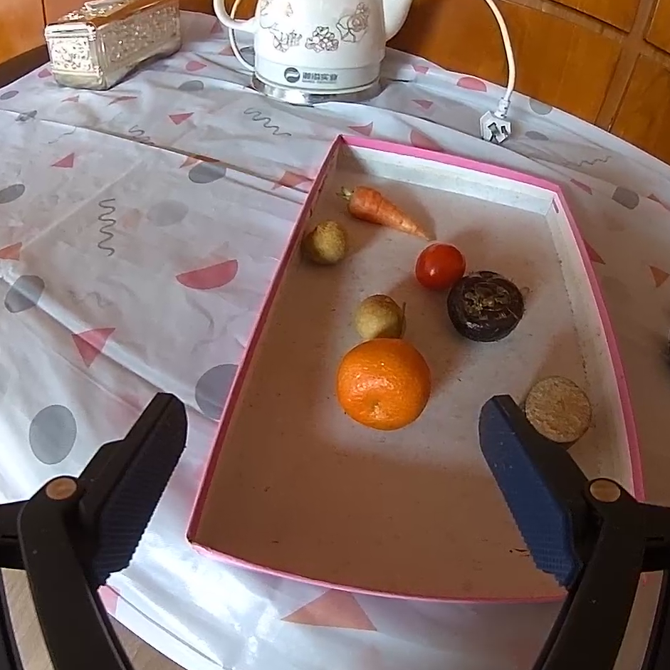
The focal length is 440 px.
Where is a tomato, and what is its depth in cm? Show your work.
Position in the image: (439, 265)
Opposite edges: (419, 283), (458, 250)
Size in the image = sqrt((458 - 419)^2 + (283 - 250)^2) = 51 px
Physical size: about 3.0 cm
Distance from the camera = focal length * physical size / size in the image = 440 * 3.0 / 51 = 25.9 cm
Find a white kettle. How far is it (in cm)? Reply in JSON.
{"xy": [318, 18], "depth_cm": 37.7}
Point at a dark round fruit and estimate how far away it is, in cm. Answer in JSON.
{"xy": [485, 305], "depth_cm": 22.2}
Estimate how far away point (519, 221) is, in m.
0.318
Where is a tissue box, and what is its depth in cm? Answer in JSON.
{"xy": [113, 38], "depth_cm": 43.2}
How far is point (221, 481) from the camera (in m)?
0.163
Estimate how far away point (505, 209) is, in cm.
32.6
